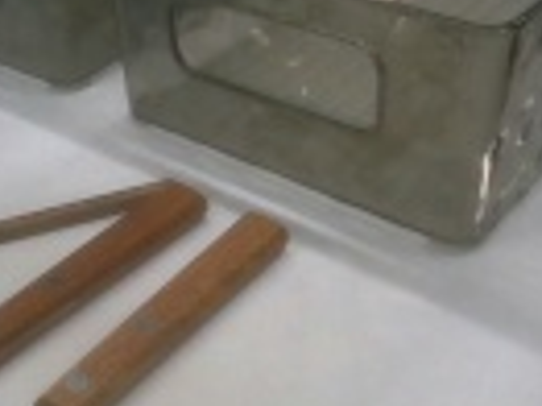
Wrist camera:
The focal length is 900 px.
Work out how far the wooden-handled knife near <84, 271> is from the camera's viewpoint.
About 10.5 inches.

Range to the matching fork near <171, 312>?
About 10.0 inches.

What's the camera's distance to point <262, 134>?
About 12.3 inches.

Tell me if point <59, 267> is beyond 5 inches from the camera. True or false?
True.

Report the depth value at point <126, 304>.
About 10.7 inches.

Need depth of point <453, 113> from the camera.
About 10.2 inches.

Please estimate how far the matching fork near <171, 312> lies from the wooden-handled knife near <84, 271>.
About 1.3 inches.

